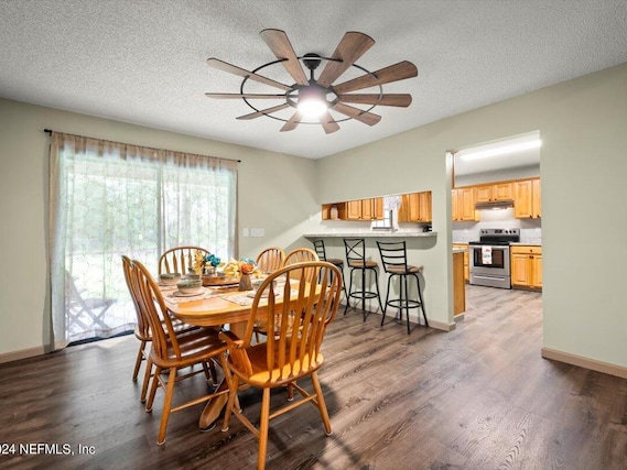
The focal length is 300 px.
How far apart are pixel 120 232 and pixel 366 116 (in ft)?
9.48

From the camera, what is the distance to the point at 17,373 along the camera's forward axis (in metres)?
2.60

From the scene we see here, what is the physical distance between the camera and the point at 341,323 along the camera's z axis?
374 cm

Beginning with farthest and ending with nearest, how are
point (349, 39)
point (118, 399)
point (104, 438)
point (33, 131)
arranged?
point (33, 131)
point (118, 399)
point (104, 438)
point (349, 39)

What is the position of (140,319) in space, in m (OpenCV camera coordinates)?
(-1.20, 0.59, 2.15)

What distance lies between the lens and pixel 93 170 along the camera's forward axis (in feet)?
10.7

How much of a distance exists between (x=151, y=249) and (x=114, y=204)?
615 mm

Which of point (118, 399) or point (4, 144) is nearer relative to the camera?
point (118, 399)

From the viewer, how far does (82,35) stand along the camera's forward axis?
1.98 meters

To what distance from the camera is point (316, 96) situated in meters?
1.93

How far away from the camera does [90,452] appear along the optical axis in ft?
5.36

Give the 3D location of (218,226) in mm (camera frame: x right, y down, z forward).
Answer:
(-1255, -118, 4056)

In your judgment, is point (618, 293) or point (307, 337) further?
point (618, 293)

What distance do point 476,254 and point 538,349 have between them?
11.5ft

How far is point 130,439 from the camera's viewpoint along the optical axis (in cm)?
172

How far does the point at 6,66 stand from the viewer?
7.69ft

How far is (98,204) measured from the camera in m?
3.28

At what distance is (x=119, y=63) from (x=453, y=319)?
13.1 ft

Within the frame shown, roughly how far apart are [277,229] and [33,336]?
2.94 meters

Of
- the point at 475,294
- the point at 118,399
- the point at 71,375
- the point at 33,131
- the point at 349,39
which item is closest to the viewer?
the point at 349,39

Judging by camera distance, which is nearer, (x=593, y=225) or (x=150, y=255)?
(x=593, y=225)

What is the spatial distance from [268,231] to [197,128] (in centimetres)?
172

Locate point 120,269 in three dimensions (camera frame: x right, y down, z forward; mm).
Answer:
(-2107, 375, 3384)
